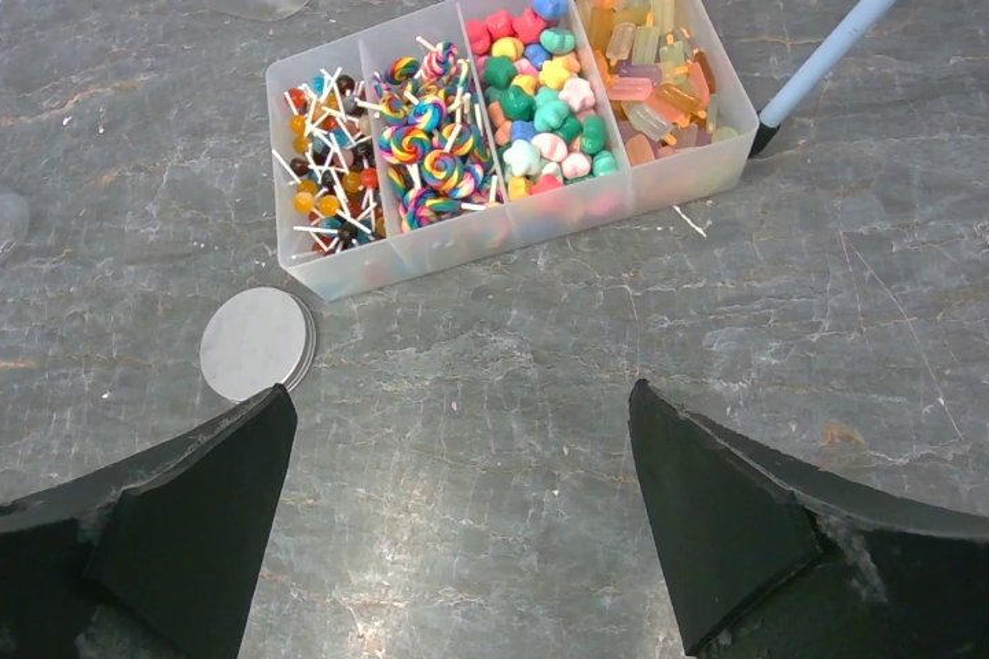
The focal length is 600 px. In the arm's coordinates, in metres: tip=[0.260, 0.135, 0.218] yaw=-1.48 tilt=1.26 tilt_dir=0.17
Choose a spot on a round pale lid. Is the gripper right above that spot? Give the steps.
Round pale lid: at (260, 330)
Spot straight below the gripper: (552, 485)
Offset right in the image ≈ -0.192 m
Offset up in the image ≈ 0.108 m
Image right, in the arm's axes = (cos(yaw), sin(yaw)) = (cos(-1.48), sin(-1.48)) = (0.091, -0.996)
Image up, in the arm's axes = (-sin(yaw), cos(yaw)) = (0.996, 0.091)
Move = offset right × image right + offset up × image up = -0.192 × (0.091, -0.996) + 0.108 × (0.996, 0.091) = (0.090, 0.201) m
New position = tip + move = (0.260, 0.135) + (0.090, 0.201) = (0.350, 0.336) m
Distance to move = √(0.090² + 0.201²) = 0.220 m
Lined up (within 0.02 m)? 0.220 ≥ 0.02, so no
